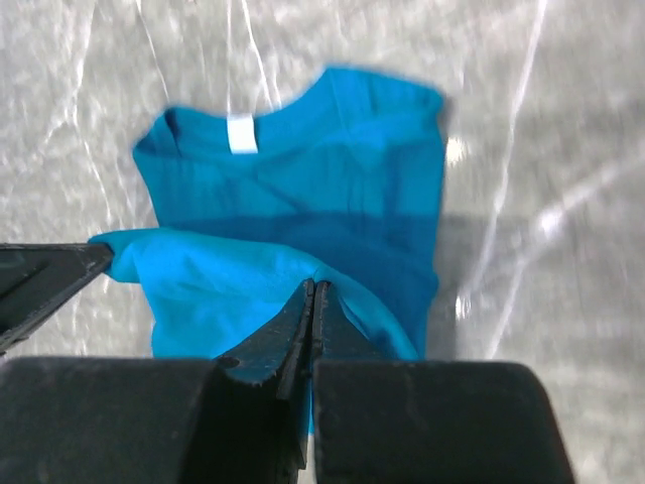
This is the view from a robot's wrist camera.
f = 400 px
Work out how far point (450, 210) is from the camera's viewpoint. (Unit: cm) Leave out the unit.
23.1
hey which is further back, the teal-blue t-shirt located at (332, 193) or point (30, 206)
point (30, 206)
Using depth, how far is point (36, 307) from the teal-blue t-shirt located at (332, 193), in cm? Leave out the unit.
19.4
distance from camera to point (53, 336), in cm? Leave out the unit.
51.1
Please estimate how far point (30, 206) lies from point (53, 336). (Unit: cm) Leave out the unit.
17.1
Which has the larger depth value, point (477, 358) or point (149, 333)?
point (149, 333)
